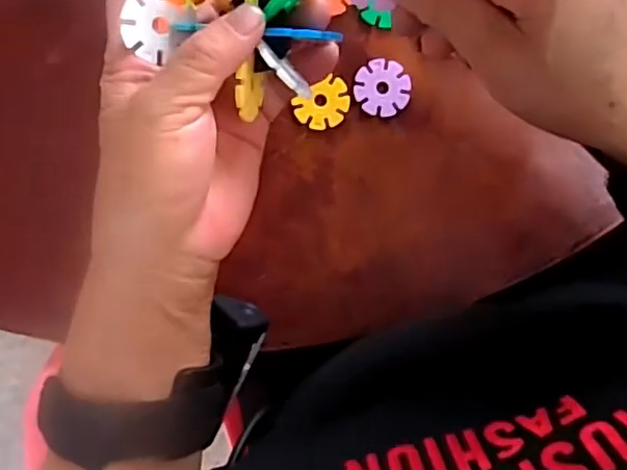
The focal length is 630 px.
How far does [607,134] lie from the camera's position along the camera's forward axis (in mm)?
211

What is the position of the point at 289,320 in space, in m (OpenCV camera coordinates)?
(-0.014, 0.042, 0.343)

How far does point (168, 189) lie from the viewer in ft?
0.749

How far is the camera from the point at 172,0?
0.784ft

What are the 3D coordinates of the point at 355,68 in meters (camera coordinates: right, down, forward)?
(0.023, -0.095, 0.343)

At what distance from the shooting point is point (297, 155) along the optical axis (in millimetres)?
346

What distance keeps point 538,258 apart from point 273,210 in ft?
0.506

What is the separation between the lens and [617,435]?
220 millimetres

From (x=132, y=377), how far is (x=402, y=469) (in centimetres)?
10.8

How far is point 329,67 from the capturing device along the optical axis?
0.260 metres

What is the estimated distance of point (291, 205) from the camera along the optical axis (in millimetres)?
348

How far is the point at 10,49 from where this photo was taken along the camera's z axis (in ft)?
1.049

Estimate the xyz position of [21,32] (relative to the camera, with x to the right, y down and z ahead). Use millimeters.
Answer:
(-158, -109, 319)

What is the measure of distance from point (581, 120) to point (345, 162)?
16.0 centimetres

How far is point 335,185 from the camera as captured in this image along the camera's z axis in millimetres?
352
